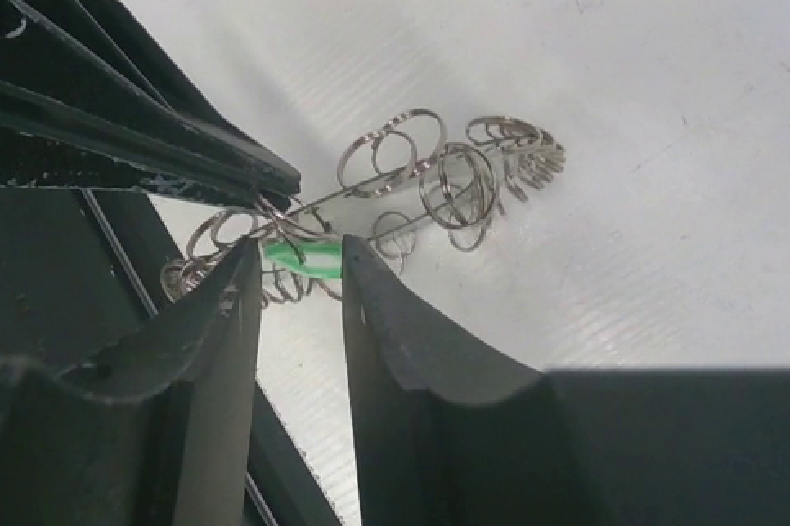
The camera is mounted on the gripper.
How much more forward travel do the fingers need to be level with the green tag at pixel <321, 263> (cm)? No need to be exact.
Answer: 1 cm.
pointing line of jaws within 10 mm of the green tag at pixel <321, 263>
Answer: No.
